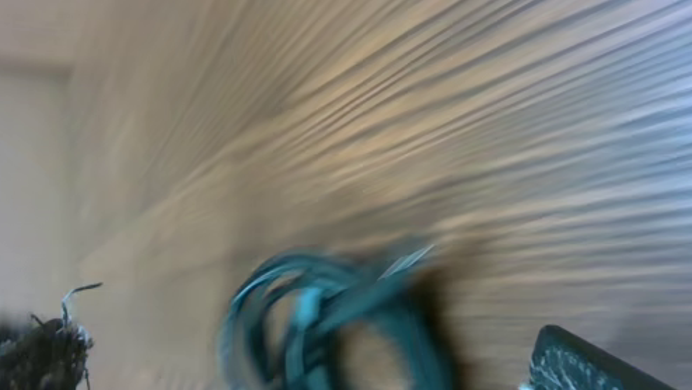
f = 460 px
In this photo, of the spot at (53, 373) and the spot at (195, 122), the one closer to the camera is the spot at (53, 373).
Between the spot at (142, 324) and the spot at (461, 167), the one closer to the camera is the spot at (461, 167).
Of the two, the spot at (91, 135) and the spot at (469, 373), the farther is the spot at (91, 135).
In camera coordinates, the spot at (331, 18) has a depth of 21 centimetres.
distance from the spot at (195, 122) to the spot at (53, 373) is roughly 30 centimetres
